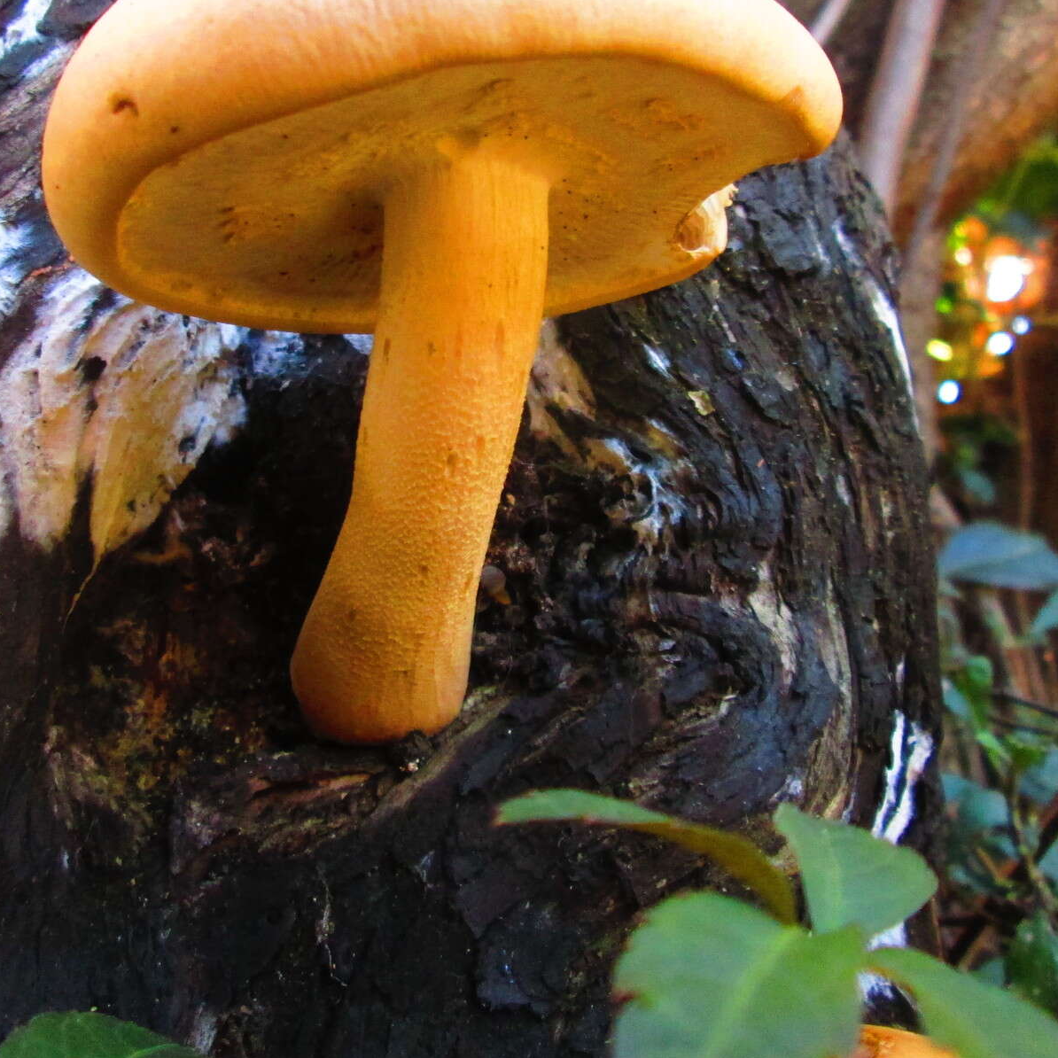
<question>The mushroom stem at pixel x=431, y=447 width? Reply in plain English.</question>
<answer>Something like 1.7 cm.</answer>
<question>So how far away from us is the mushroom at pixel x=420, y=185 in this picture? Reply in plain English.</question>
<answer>The mushroom at pixel x=420, y=185 sits about 16.1 cm away.</answer>
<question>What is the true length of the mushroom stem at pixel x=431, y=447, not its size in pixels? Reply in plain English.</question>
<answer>close to 7.1 cm</answer>
